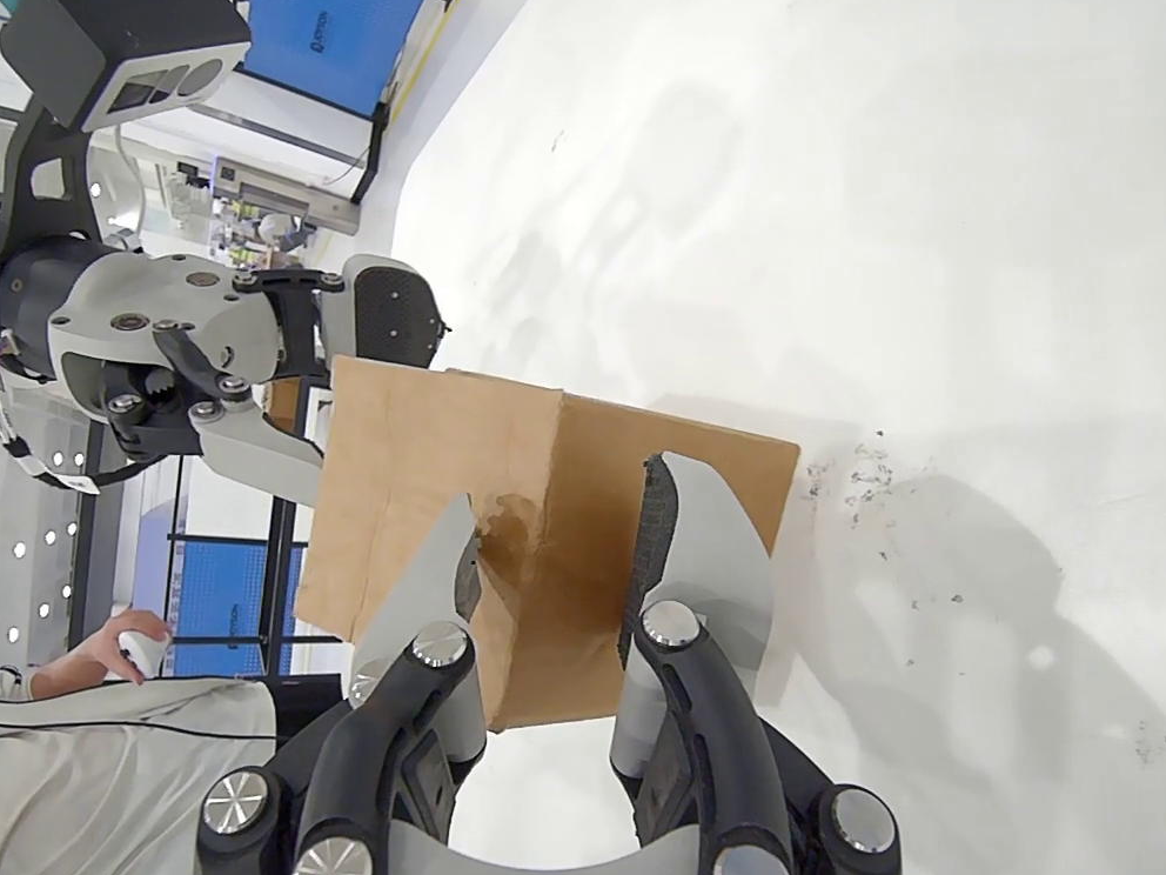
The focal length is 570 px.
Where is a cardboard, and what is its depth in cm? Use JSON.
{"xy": [400, 479], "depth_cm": 15.4}
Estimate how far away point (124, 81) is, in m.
0.149
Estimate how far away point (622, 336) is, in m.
0.252
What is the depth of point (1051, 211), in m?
0.109
